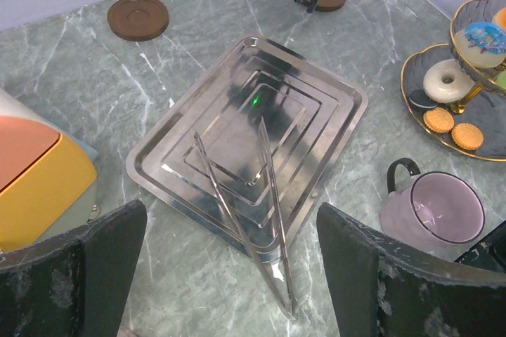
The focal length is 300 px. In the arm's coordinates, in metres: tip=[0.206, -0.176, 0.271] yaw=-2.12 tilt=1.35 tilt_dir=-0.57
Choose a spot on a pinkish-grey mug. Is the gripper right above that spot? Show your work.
Pinkish-grey mug: pixel (433, 212)
Where the gripper would land: (220, 276)
Offset right in the image ~ 0.286 m
Offset up in the image ~ 0.084 m
Image right, in the arm's axes = (cos(yaw), sin(yaw)) = (cos(-2.12), sin(-2.12)) = (-0.522, -0.853)
Image up, in the arm's axes = (-sin(yaw), cos(yaw)) = (0.853, -0.522)
Move = offset right * image right + offset up * image up = 0.286 * (-0.522, -0.853) + 0.084 * (0.853, -0.522) = (-0.078, -0.288) m
Goal = tip + move = (0.206, -0.176) + (-0.078, -0.288) = (0.128, -0.464) m
Distance to move = sqrt((-0.078)**2 + (-0.288)**2) = 0.298 m
Lined up (within 0.02 m)? 0.298 >= 0.02, so no
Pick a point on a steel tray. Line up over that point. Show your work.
Steel tray: pixel (261, 82)
Where the gripper would land: (220, 276)
Offset right in the image ~ 0.058 m
Offset up in the image ~ 0.318 m
Image right, in the arm's axes = (cos(yaw), sin(yaw)) = (cos(-2.12), sin(-2.12)) = (-0.522, -0.853)
Image up, in the arm's axes = (-sin(yaw), cos(yaw)) = (0.853, -0.522)
Move = offset right * image right + offset up * image up = 0.058 * (-0.522, -0.853) + 0.318 * (0.853, -0.522) = (0.241, -0.215) m
Goal = tip + move = (0.206, -0.176) + (0.241, -0.215) = (0.447, -0.391) m
Distance to move = sqrt(0.241**2 + (-0.215)**2) = 0.323 m
Already lined up (within 0.02 m)? 0.323 >= 0.02, so no
